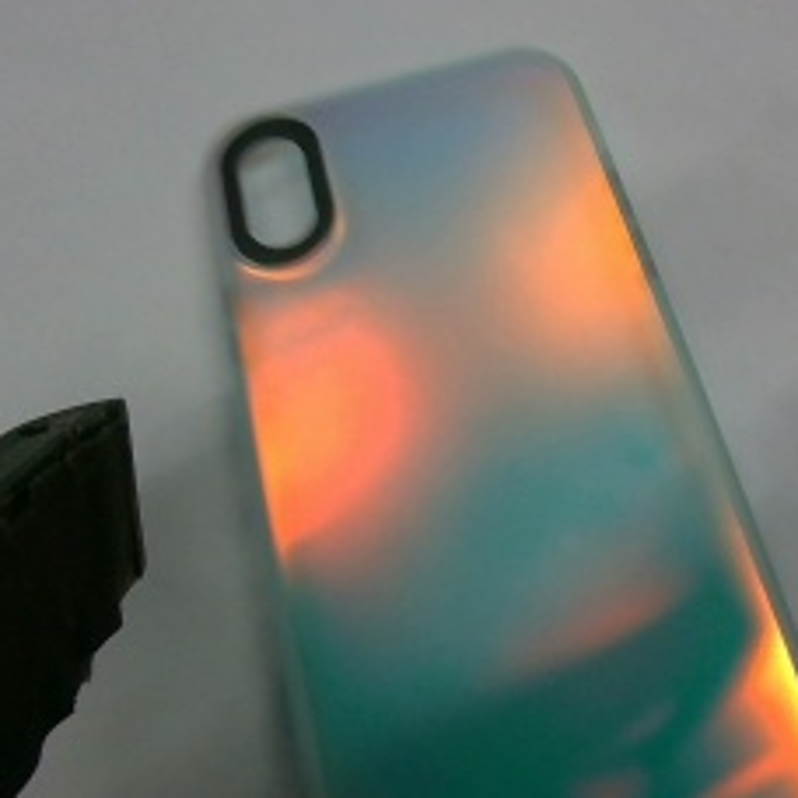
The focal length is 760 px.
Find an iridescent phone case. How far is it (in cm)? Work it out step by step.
Position in the image: (512, 495)
Edges: (246, 543), (716, 428)
Span in the image = √((716 − 246)² + (543 − 428)²) = 484 px
Real span ≈ 8.2 cm
Distance = focal length × real span ÷ span in the image = 760 × 8.2 ÷ 484 = 12.9 cm
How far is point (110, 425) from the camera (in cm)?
8.8
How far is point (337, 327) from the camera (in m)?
0.14
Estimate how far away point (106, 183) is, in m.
0.15
